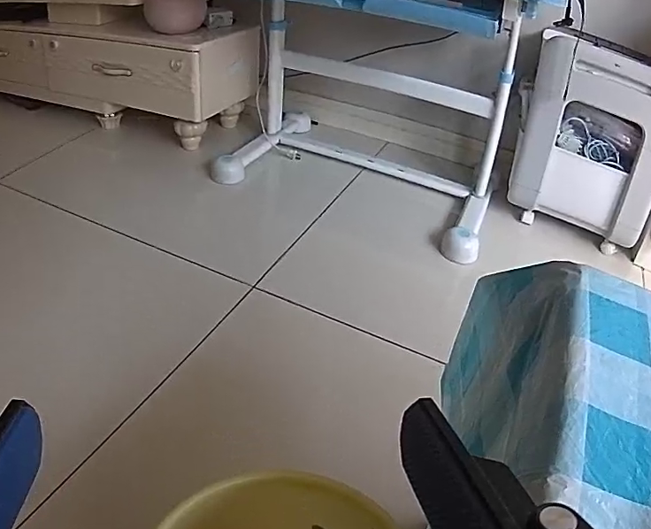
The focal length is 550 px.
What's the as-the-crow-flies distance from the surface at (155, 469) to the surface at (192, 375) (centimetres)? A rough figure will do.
approximately 18 centimetres
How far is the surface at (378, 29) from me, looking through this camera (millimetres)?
approximately 1389 millimetres
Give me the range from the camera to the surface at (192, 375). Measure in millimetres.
approximately 815 millimetres
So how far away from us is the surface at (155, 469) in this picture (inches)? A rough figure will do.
approximately 26 inches
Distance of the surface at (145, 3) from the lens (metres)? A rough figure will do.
approximately 1.23 metres
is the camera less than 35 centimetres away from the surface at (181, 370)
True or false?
false
